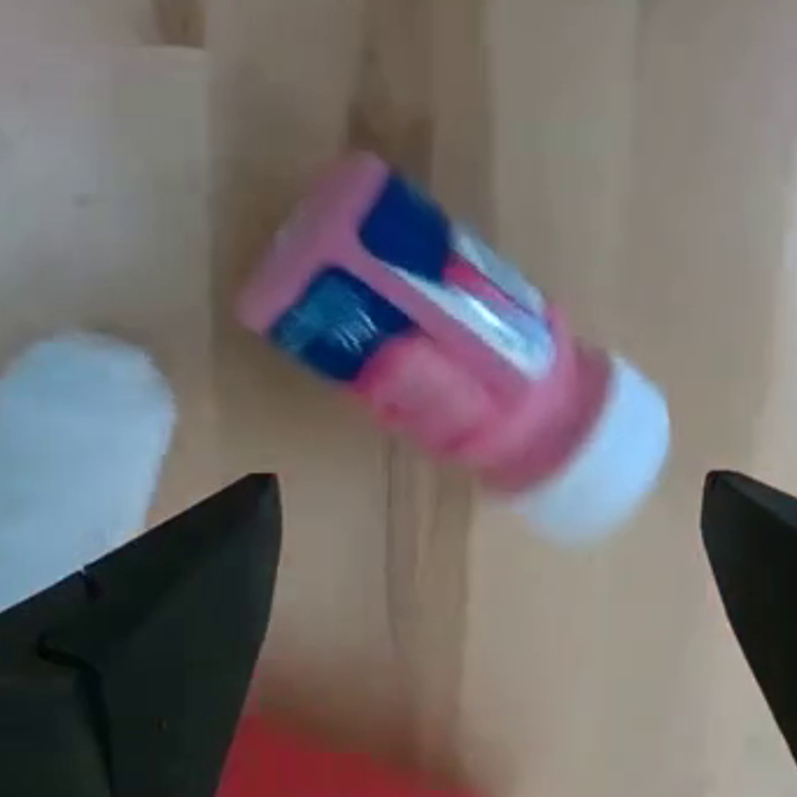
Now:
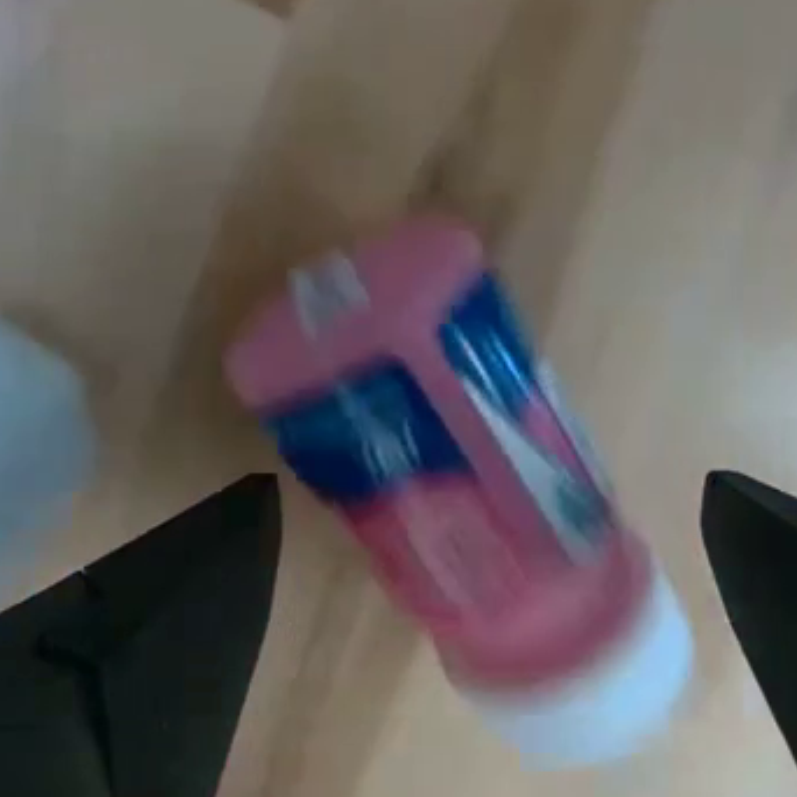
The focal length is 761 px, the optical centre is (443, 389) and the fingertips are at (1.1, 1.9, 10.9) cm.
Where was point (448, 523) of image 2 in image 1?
[420, 372]
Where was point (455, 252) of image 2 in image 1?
[364, 173]
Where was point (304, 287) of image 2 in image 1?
[283, 240]
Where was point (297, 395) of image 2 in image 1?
[281, 313]
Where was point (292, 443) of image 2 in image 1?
[294, 350]
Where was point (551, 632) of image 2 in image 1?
[537, 433]
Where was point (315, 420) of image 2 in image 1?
[299, 326]
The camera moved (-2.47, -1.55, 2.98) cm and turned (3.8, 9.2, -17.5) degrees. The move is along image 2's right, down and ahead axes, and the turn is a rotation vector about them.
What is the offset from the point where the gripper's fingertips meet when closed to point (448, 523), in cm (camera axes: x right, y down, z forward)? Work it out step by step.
In image 1: (420, 372)
Lens distortion: small
Corrected for the turn = (420, 372) rotated by (-3.8, -9.2, 17.5) degrees = (296, 397)
Disparity in x = 296 - 448 = -152 px
Pixels from centre = 296 - 443 = -147 px
Depth = (focal length · move right - pixels from centre · move ahead) / disparity = (761 · (-2.47) - (-147) · 2.98) / (-152) = (-1879.67 - (-438.06)) / (-152) = -1441.61 / (-152) = 9.5 cm
Right of the camera = (x - centre x) · depth / focal length = (448 - 443) · 9.5 / 761 = 0.1 cm
Down from the camera = (y - centre y) · depth / focal length = (523 - 389) · 9.5 / 761 = 1.7 cm
Offset = (right, down, depth) - fingertips = (0.1, 1.7, 9.5) - (1.1, 1.9, 10.9) = (-1.0, -0.2, -1.4) cm
Between the fingers? yes
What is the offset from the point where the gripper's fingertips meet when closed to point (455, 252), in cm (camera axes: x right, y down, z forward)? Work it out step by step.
In image 1: (364, 173)
Lens distortion: small
Corrected for the turn = (364, 173) rotated by (-3.8, -9.2, 17.5) degrees = (304, 189)
Disparity in x = 304 - 455 = -151 px
Pixels from centre = 304 - 443 = -139 px
Depth = (focal length · move right - pixels from centre · move ahead) / disparity = (761 · (-2.47) - (-139) · 2.98) / (-151) = (-1879.67 - (-414.22)) / (-151) = -1465.45 / (-151) = 9.7 cm
Right of the camera = (x - centre x) · depth / focal length = (455 - 443) · 9.7 / 761 = 0.2 cm
Down from the camera = (y - centre y) · depth / focal length = (252 - 389) · 9.7 / 761 = -1.7 cm
Offset = (right, down, depth) - fingertips = (0.2, -1.7, 9.7) - (1.1, 1.9, 10.9) = (-0.9, -3.6, -1.2) cm
Between the fingers? no
